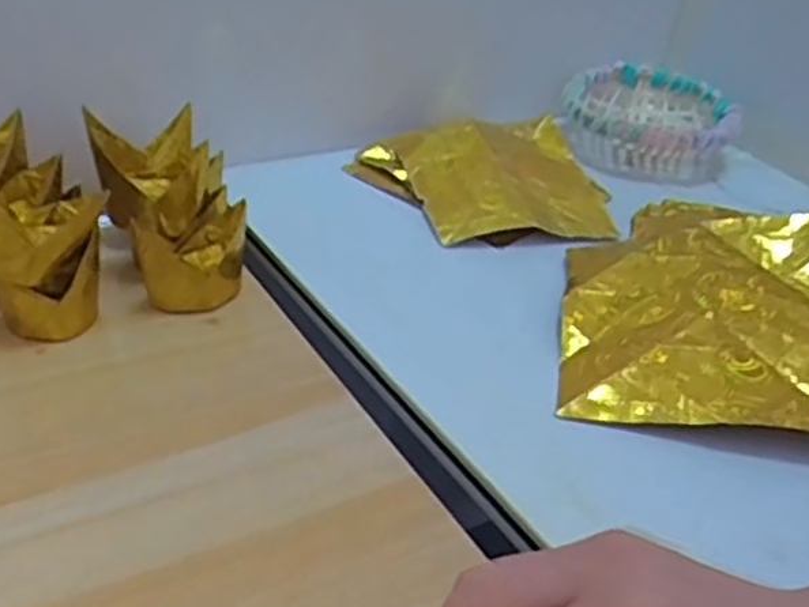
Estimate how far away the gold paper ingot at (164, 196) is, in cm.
43.9
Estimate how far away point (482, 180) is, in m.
0.52
